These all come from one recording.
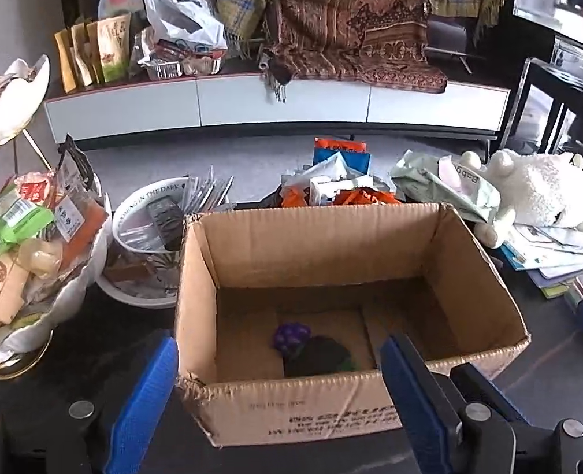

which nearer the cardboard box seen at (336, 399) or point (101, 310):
The cardboard box seen at (336, 399)
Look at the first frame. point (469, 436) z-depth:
7 cm
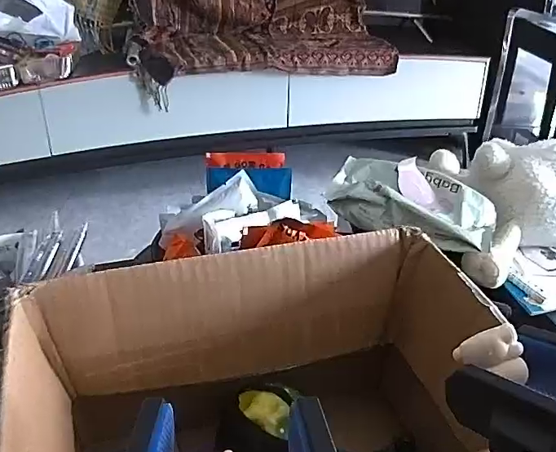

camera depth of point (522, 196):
46 cm
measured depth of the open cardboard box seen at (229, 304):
27 cm
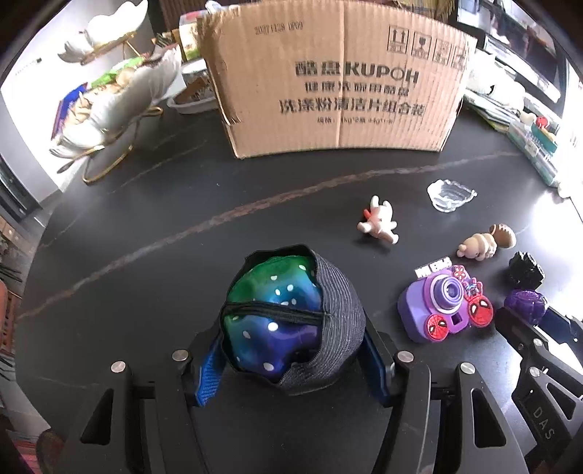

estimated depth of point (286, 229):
17 cm
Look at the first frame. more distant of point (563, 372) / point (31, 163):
Point (31, 163)
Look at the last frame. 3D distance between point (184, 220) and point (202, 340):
14 cm
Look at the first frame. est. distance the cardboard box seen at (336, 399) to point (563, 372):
34 cm
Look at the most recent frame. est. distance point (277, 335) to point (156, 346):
12 cm
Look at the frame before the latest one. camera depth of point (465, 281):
25 cm
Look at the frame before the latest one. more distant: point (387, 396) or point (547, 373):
Point (387, 396)
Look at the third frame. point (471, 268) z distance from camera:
14 cm
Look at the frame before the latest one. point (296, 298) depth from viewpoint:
28 cm
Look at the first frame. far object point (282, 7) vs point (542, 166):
Point (282, 7)
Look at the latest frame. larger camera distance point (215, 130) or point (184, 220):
Point (215, 130)
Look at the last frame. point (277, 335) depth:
7 cm
